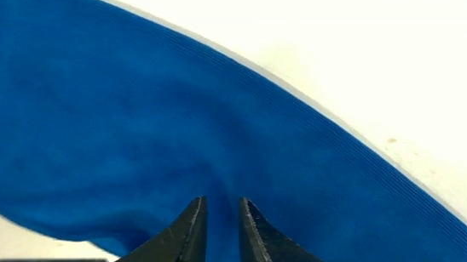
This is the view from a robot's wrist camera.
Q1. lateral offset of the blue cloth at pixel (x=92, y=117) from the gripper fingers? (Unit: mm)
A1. left by 73

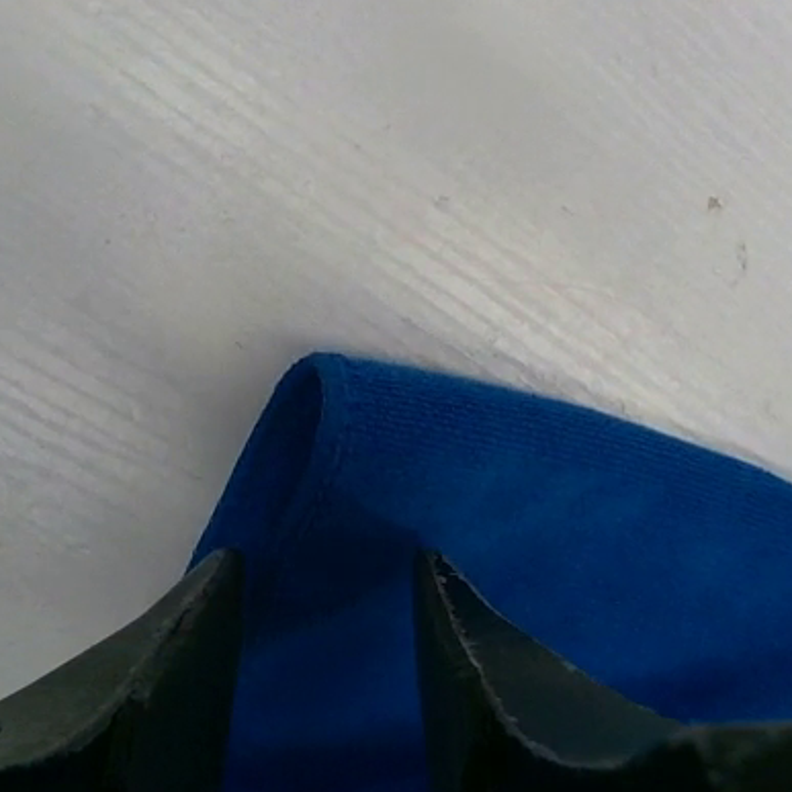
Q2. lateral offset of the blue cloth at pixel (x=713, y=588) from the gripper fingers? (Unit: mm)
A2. right by 80

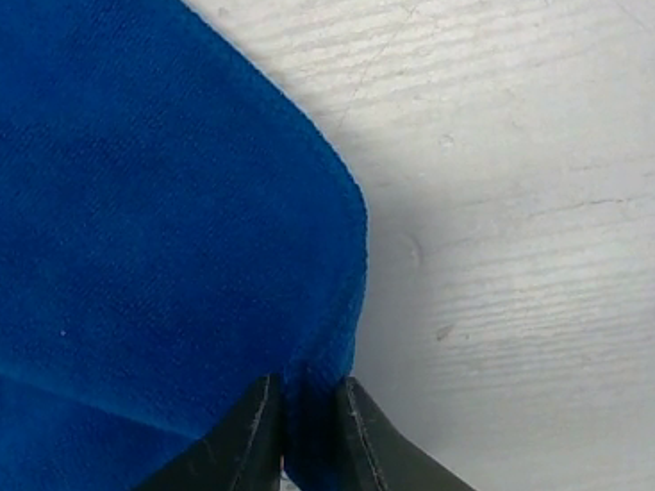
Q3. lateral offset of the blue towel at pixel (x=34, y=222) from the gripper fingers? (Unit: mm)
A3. left by 68

